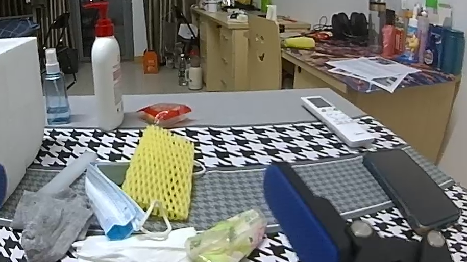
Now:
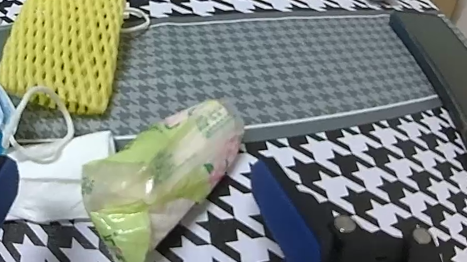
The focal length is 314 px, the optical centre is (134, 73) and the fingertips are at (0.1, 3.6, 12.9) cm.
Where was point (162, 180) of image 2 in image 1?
[232, 240]
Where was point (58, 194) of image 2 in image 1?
[169, 256]
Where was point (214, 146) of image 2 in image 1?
[253, 229]
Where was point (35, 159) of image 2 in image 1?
[152, 239]
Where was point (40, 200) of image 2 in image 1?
[158, 258]
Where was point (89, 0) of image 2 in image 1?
[175, 153]
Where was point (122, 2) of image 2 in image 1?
[192, 156]
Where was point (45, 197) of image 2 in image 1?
[161, 257]
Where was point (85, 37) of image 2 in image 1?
[174, 175]
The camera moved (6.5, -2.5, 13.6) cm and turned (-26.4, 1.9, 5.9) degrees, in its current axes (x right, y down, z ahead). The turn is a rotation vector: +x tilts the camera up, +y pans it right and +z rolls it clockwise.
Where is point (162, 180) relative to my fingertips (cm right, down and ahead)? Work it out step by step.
In image 1: (232, 240)
Lens distortion: too large to triangulate
Estimated depth: about 11.0 cm
Right of the camera: about 1.0 cm
Down from the camera: about 3.9 cm
Offset = (right, down, depth) - fingertips = (1.0, 3.9, 11.0) - (0.1, 3.6, 12.9) = (0.9, 0.3, -1.9) cm
Between the fingers? yes
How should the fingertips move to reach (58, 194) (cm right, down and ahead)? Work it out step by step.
In image 1: (169, 256)
Lens distortion: too large to triangulate
Estimated depth: about 13.6 cm
Right of the camera: about -3.6 cm
Down from the camera: about 5.7 cm
Offset = (right, down, depth) - fingertips = (-3.6, 5.7, 13.6) - (0.1, 3.6, 12.9) = (-3.7, 2.1, 0.7) cm
Between the fingers? no
